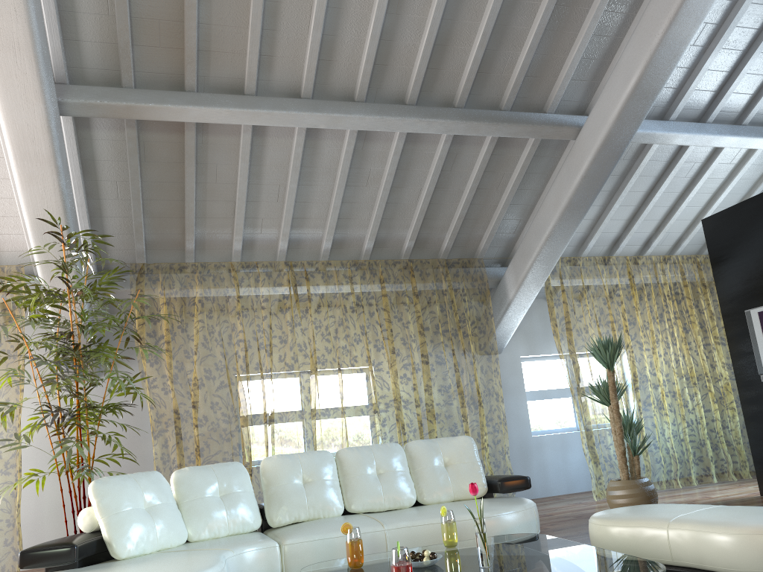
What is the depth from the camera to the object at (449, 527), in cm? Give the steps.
Edges: (445, 506), (449, 548)
True span across the view ≈ 20.0 cm
Span in pixels = √((449 − 445)² + (548 − 506)²) = 42 px
Focal length ≈ 660 px
Distance from the camera = focal length × true span / span in pixels = 660 × 20.0 / 42 = 314.3 cm
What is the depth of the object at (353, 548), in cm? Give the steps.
Edges: (348, 522), (357, 568)
True span across the view ≈ 20.5 cm
Span in pixels = √((357 − 348)² + (568 − 522)²) = 47 px
Distance from the camera = focal length × true span / span in pixels = 660 × 20.5 / 47 = 287.9 cm
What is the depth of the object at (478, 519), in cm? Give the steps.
Edges: (472, 482), (481, 565)
True span across the view ≈ 33.5 cm
Span in pixels = √((481 − 472)² + (565 − 482)²) = 83 px
Distance from the camera = focal length × true span / span in pixels = 660 × 33.5 / 83 = 266.4 cm
